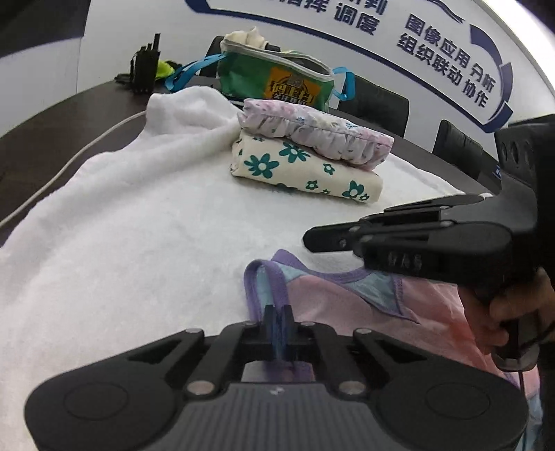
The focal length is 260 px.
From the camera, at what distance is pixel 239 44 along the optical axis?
17.17 inches

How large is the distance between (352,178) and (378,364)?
0.26 m

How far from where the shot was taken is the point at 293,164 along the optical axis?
0.27 meters

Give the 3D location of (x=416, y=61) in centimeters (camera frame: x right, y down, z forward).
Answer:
(140.5, -192.1, 178.3)

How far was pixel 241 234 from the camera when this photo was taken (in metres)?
0.22

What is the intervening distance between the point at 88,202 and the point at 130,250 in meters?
0.07

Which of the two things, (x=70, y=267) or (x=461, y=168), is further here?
(x=461, y=168)

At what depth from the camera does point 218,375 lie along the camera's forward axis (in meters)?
0.07

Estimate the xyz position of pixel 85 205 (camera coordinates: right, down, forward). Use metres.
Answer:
(-0.163, -0.039, 0.173)

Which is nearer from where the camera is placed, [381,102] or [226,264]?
[226,264]

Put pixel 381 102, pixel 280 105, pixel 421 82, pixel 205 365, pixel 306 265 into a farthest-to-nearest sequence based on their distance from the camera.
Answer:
1. pixel 421 82
2. pixel 381 102
3. pixel 280 105
4. pixel 306 265
5. pixel 205 365

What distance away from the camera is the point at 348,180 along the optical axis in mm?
288

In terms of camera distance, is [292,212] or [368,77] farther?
[368,77]

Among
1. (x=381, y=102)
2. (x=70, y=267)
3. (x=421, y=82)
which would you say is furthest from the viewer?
(x=421, y=82)

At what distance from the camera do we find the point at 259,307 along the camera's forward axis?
16.9cm

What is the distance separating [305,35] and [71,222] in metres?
2.54

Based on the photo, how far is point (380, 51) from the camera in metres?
1.78

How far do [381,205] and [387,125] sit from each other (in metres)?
1.41

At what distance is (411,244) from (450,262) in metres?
0.03

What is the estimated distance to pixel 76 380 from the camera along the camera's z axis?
5.0 cm

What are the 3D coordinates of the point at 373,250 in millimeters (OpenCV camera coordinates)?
(55, -1, 140)

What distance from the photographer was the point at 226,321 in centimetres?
15.9

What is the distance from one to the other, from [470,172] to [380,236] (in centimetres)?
190.2
